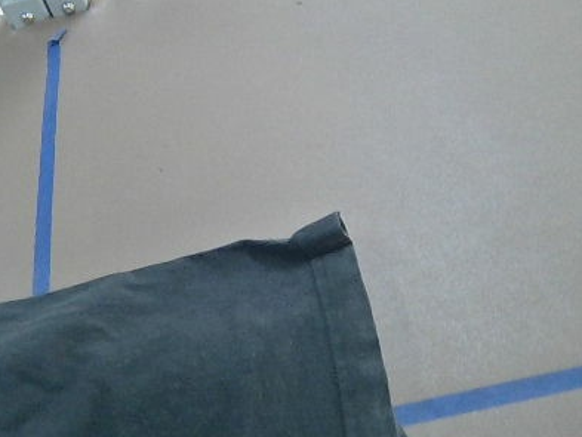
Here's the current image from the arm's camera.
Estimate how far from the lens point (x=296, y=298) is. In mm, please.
Around 335 millimeters.
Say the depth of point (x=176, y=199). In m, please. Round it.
Around 0.40 meters.
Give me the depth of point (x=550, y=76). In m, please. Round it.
It's roughly 0.42 meters from the lens.
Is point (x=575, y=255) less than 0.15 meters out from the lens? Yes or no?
No.
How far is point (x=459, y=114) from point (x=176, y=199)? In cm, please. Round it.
Approximately 17 centimeters.
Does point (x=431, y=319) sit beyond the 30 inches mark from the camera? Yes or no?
No.
